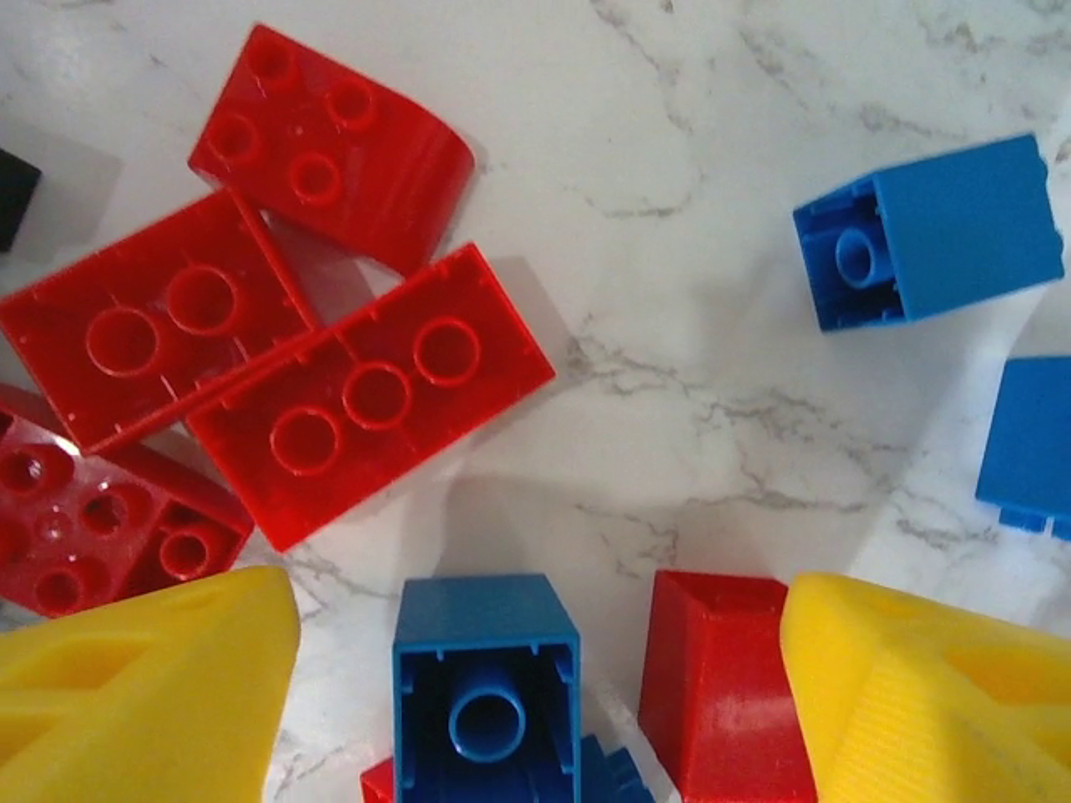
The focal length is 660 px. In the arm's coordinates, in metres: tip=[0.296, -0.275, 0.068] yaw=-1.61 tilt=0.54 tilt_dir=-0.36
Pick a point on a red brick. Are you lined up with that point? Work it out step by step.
Red brick: pixel (720, 686)
Going straight down, the gripper lands at: (495, 524)
Gap right in the picture ≈ 0.040 m
Gap up in the picture ≈ -0.026 m
Picture right, in the arm's axes = (cos(yaw), sin(yaw)) = (cos(-1.61), sin(-1.61)) = (-0.039, -0.999)
Picture up, in the arm's axes = (-sin(yaw), cos(yaw)) = (0.999, -0.039)
Move = gap right × picture right + gap up × picture up = 0.040 × (-0.039, -0.999) + (-0.026) × (0.999, -0.039) = (-0.028, -0.039) m
Goal = tip + move = (0.296, -0.275) + (-0.028, -0.039) = (0.268, -0.314) m
Distance to move = √((-0.028)² + (-0.039)²) = 0.048 m
Lined up (within 0.02 m)? 0.048 ≥ 0.02, so no
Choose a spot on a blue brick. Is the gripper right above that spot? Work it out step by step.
Blue brick: pixel (487, 695)
Going straight down, the gripper lands at: (495, 524)
Gap right in the picture ≈ -0.005 m
Gap up in the picture ≈ -0.026 m
Picture right, in the arm's axes = (cos(yaw), sin(yaw)) = (cos(-1.61), sin(-1.61)) = (-0.039, -0.999)
Picture up, in the arm's axes = (-sin(yaw), cos(yaw)) = (0.999, -0.039)
Move = gap right × picture right + gap up × picture up = -0.005 × (-0.039, -0.999) + (-0.026) × (0.999, -0.039) = (-0.026, 0.006) m
Goal = tip + move = (0.296, -0.275) + (-0.026, 0.006) = (0.270, -0.269) m
Distance to move = √((-0.026)² + 0.006²) = 0.027 m
Lined up (within 0.02 m)? 0.027 ≥ 0.02, so no
